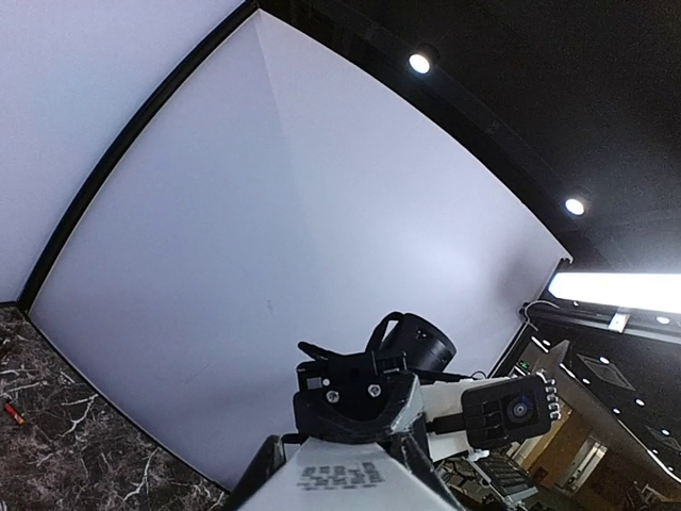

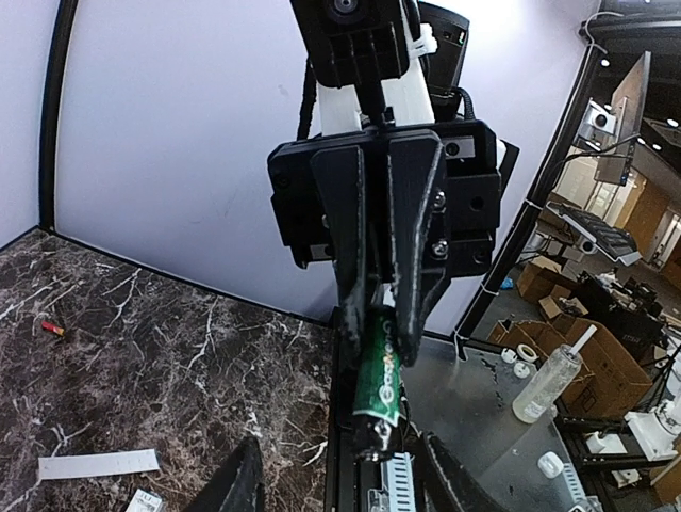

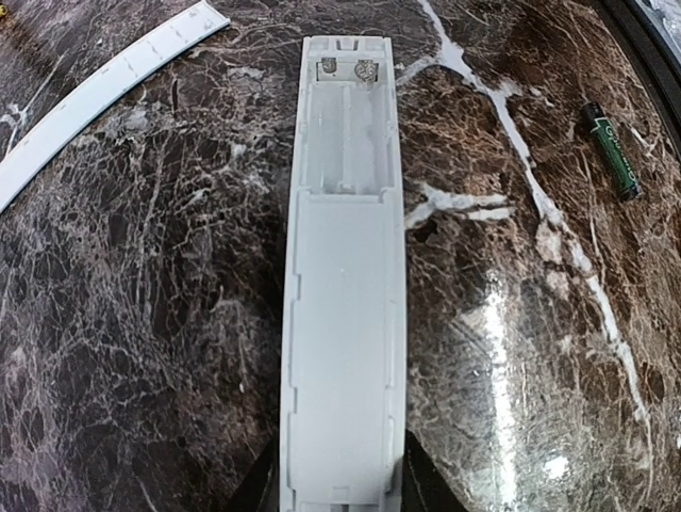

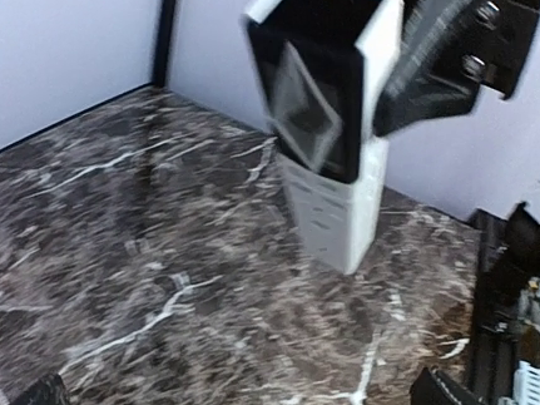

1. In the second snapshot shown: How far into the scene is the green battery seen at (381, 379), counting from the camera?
8.1 cm
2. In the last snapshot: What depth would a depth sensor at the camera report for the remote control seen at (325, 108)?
10.5 cm
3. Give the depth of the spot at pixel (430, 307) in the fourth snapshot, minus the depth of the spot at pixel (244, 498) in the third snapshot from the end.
46.3 cm
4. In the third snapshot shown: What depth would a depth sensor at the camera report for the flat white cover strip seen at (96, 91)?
13.2 cm
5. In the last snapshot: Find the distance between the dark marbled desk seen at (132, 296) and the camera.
43.8 cm
